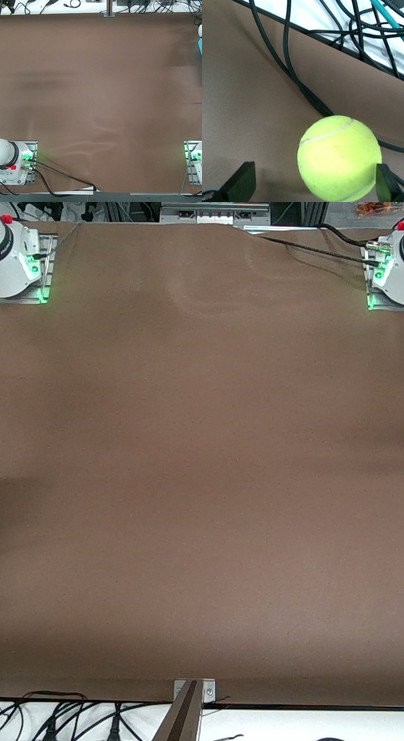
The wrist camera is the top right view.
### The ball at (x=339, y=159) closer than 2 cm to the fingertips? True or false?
False

